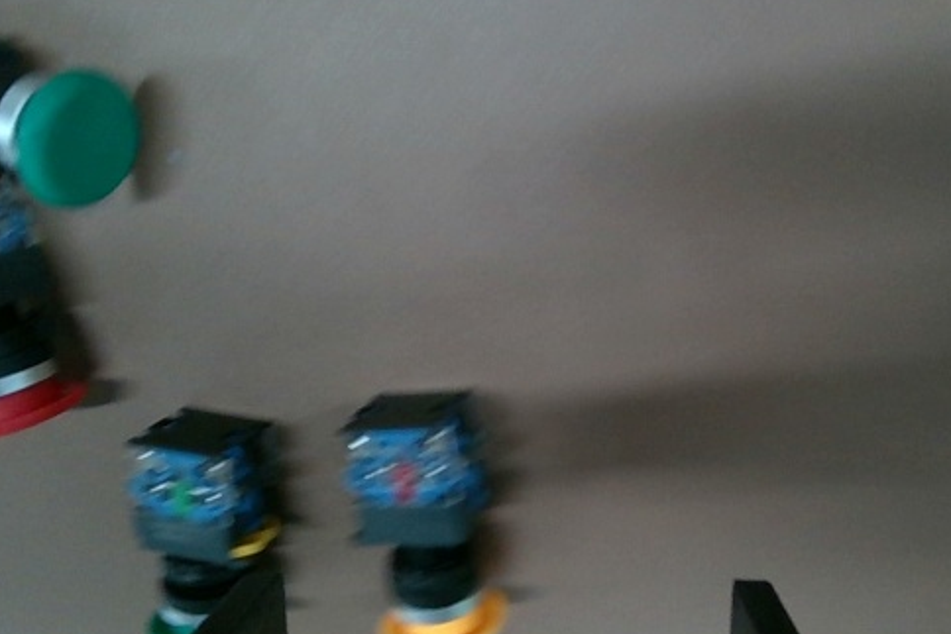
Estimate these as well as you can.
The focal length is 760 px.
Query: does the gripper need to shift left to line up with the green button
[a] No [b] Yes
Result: [b]
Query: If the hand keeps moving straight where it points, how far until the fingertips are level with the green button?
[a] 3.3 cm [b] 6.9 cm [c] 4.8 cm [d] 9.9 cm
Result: [c]
